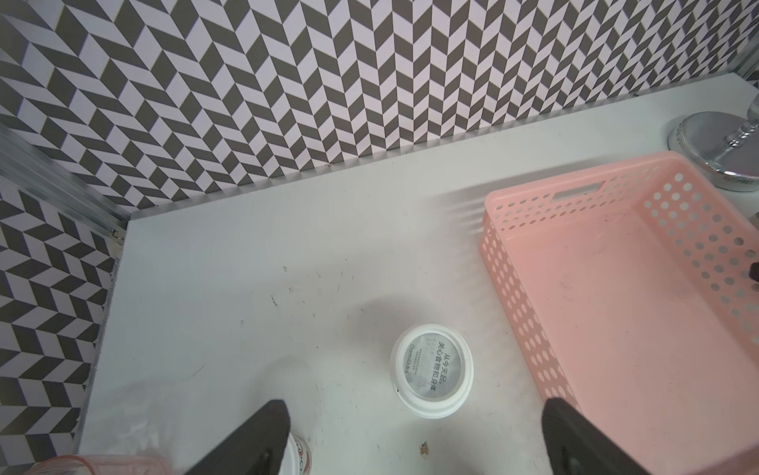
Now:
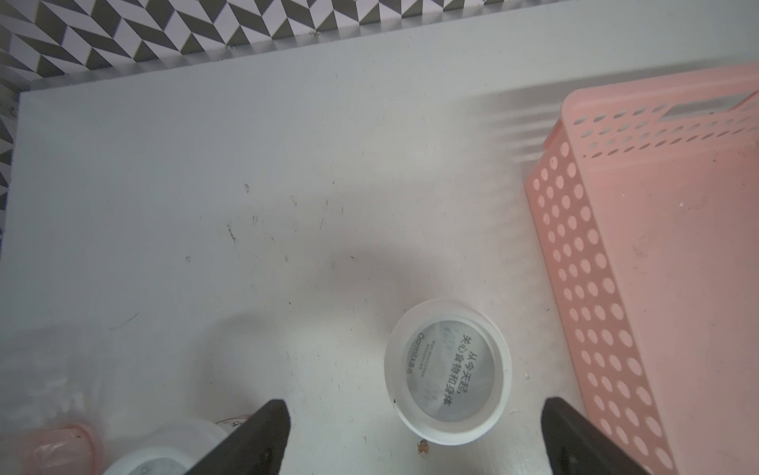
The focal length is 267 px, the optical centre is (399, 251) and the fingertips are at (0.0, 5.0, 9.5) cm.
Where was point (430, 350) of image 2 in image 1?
[419, 356]
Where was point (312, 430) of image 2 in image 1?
[337, 444]
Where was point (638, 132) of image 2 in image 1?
[542, 209]
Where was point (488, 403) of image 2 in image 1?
[459, 386]
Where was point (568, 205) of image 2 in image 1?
[500, 257]
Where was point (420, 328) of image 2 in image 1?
[410, 341]
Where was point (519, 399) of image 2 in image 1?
[493, 403]
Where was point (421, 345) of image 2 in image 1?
[413, 352]
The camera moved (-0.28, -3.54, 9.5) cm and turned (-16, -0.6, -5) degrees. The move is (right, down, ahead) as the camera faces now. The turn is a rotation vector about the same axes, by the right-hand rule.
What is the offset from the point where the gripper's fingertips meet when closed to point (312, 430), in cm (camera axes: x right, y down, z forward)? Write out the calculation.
Match in image 1: (337, 444)
Lens distortion: small
Corrected for the turn = (337, 444) rotated by (16, 0.6, 5) degrees = (337, 342)
Parallax in y = 342 - 430 = -88 px
Pixels from centre = 342 - 251 = 91 px
Depth = (focal length × move down - pixels from centre × move ahead) / parallax = (267 × (-3.54) - 91 × 9.5) / (-88) = (-945.18 - 864.5) / (-88) = -1809.68 / (-88) = 20.6 cm
Right of the camera ≈ -6.8 cm
Down from the camera ≈ 12.9 cm
From the fingertips = (right, down, depth) - fingertips = (-6.8, 12.9, 20.6) - (0.0, 5.0, 9.5) = (-6.8, 7.9, 11.1) cm
Between the fingers? no
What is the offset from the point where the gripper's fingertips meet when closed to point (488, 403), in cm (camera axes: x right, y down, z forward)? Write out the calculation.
Match in image 1: (459, 386)
Lens distortion: small
Corrected for the turn = (459, 386) rotated by (16, 0.6, 5) degrees = (448, 307)
Parallax in y = 307 - 403 = -96 px
Pixels from centre = 307 - 251 = 56 px
Depth = (focal length × move down - pixels from centre × move ahead) / parallax = (267 × (-3.54) - 56 × 9.5) / (-96) = (-945.18 - 532) / (-96) = -1477.18 / (-96) = 15.4 cm
Right of the camera ≈ 5.1 cm
Down from the camera ≈ 8.1 cm
From the fingertips = (right, down, depth) - fingertips = (5.1, 8.1, 15.4) - (0.0, 5.0, 9.5) = (5.1, 3.1, 5.9) cm
Between the fingers? no
